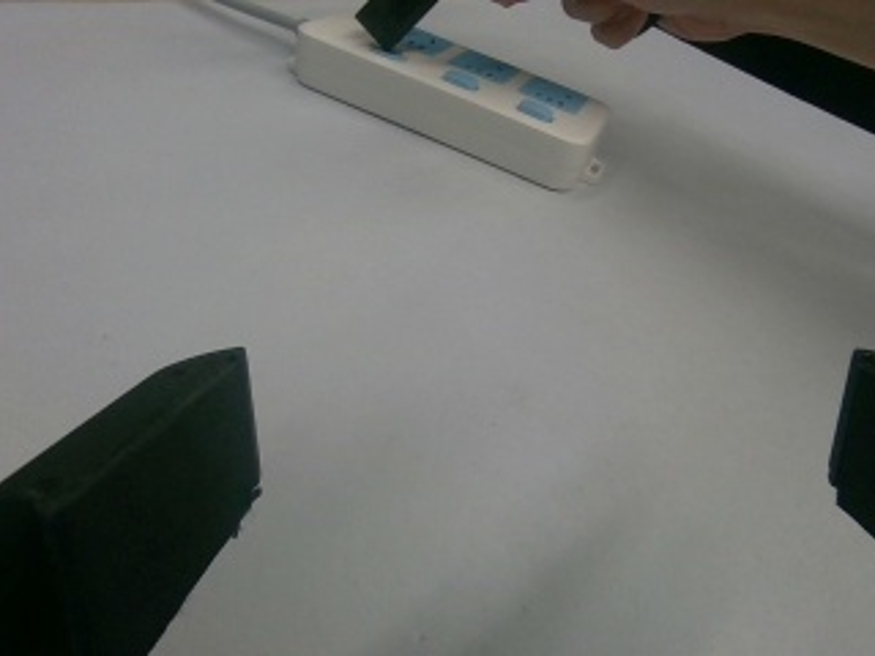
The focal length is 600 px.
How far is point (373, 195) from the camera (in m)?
0.265
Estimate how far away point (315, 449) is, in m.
0.169
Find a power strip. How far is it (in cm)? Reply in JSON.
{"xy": [430, 86], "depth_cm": 29.7}
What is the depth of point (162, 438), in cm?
6.6
